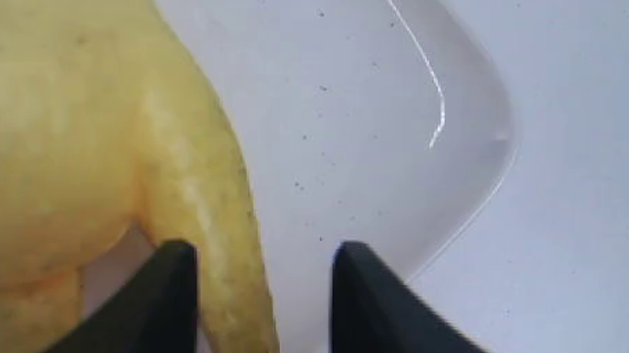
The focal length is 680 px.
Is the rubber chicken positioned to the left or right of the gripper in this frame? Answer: left
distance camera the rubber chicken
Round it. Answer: about 12 centimeters
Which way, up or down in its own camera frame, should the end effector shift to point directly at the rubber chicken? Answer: up
